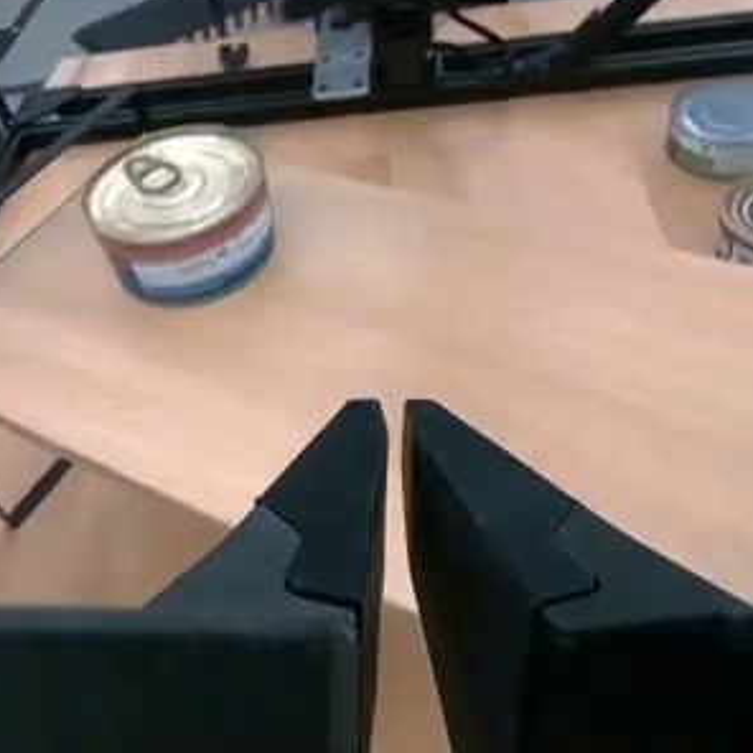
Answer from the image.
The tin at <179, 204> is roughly 7.6 cm across.
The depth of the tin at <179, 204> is 36.3 cm.
